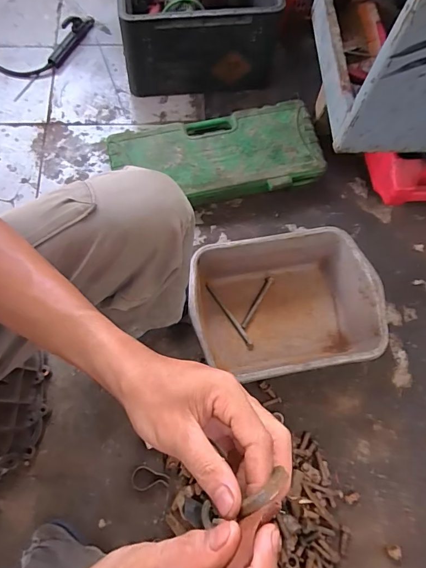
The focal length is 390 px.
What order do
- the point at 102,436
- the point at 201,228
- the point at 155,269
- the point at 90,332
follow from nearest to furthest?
the point at 90,332 < the point at 155,269 < the point at 102,436 < the point at 201,228

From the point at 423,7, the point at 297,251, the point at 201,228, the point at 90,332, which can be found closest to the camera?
the point at 90,332

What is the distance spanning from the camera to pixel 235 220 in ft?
3.023

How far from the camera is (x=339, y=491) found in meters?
0.723

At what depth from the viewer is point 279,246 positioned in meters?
0.786

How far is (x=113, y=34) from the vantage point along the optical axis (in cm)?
104.6

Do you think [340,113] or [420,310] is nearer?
[340,113]

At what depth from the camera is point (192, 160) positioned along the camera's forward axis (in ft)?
2.852

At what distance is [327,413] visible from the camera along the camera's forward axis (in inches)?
30.84

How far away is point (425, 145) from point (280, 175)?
0.281 m

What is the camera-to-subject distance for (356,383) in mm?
806

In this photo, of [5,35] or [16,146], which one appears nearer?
[16,146]

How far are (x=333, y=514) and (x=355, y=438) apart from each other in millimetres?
140

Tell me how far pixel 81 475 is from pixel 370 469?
537 millimetres

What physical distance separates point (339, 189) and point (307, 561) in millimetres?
773

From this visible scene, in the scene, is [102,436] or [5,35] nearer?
[102,436]

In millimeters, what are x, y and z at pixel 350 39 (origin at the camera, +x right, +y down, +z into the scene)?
(308, -553, 891)

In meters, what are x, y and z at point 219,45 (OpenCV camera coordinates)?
(0.012, -0.564, 0.909)

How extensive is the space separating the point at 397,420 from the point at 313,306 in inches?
10.57

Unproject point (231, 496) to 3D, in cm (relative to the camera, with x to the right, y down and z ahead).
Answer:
(1.0, 11.6, 21.6)

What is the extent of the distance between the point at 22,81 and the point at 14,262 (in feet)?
2.974

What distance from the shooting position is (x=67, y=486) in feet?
2.276

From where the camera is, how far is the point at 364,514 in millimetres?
728
